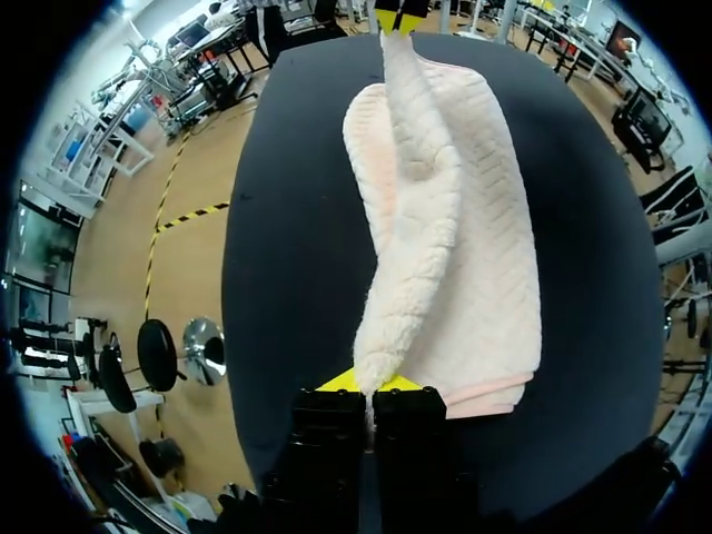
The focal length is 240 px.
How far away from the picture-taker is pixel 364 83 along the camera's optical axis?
10.38 inches

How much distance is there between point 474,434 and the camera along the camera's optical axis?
6.47 inches

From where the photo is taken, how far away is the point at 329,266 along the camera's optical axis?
0.209 m

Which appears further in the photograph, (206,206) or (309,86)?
(206,206)

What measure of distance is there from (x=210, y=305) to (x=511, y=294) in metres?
1.245

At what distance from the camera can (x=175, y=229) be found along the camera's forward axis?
1.134 m

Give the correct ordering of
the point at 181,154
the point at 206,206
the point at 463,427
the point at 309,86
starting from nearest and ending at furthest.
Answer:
the point at 463,427
the point at 309,86
the point at 206,206
the point at 181,154

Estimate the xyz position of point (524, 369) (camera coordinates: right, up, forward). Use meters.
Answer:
(0.110, -0.066, 0.127)

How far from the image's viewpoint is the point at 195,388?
2.996 feet

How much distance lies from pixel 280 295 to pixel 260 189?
12.6 cm

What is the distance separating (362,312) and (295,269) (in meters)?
0.073

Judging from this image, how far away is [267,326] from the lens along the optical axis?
20.3cm

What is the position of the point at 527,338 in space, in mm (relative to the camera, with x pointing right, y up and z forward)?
(116, -45, 136)

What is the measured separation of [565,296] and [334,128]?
1.067 feet

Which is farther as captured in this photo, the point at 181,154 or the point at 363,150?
the point at 181,154

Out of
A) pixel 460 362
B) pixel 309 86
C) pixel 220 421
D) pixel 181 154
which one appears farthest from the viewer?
pixel 181 154

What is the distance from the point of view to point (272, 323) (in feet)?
0.667

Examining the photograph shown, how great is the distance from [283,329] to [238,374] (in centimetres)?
7.1

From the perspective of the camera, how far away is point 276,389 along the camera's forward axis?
0.189 m

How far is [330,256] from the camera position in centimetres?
21.1

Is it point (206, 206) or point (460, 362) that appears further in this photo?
point (206, 206)

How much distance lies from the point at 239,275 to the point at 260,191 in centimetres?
9.7

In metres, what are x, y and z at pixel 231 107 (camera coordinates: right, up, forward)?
(-1.089, 1.371, 1.322)
